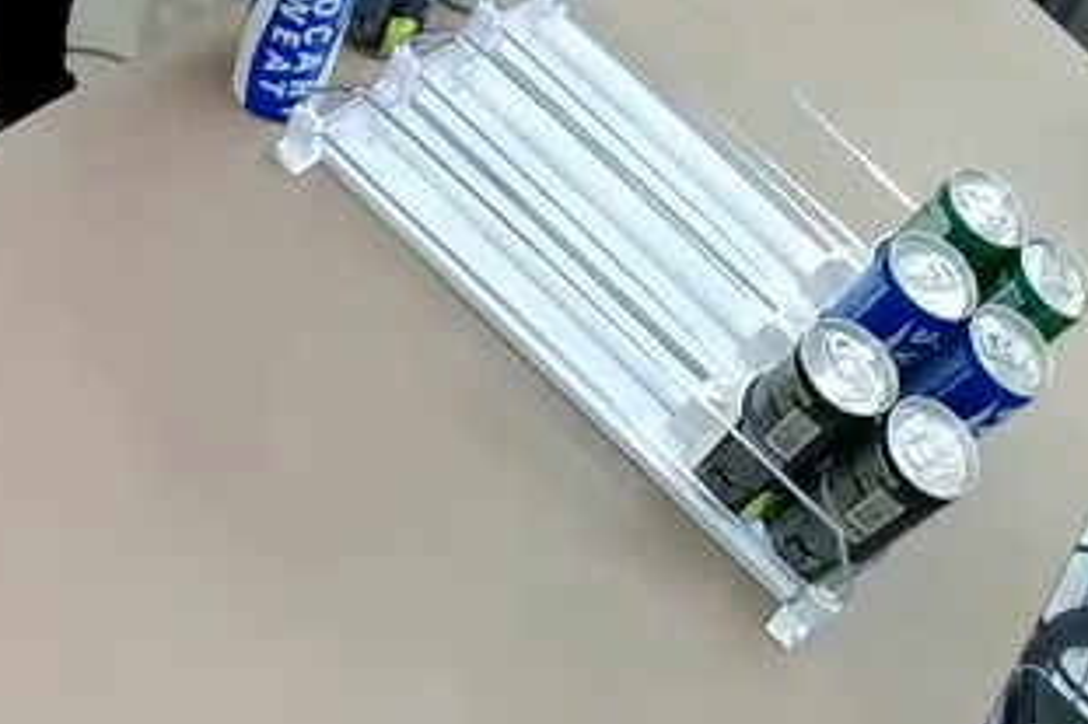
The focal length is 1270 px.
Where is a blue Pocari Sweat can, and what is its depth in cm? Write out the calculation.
Pixel: (918, 295)
Opposite edges: (869, 264), (957, 338)
Size in pixels = √((957 − 869)² + (338 − 264)²) = 115 px
True size ≈ 5.7 cm
Depth = focal length × true size ÷ size in pixels = 1270 × 5.7 ÷ 115 = 62.9 cm
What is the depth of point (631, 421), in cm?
65.9
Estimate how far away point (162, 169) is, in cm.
63.2
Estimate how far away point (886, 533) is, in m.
0.59
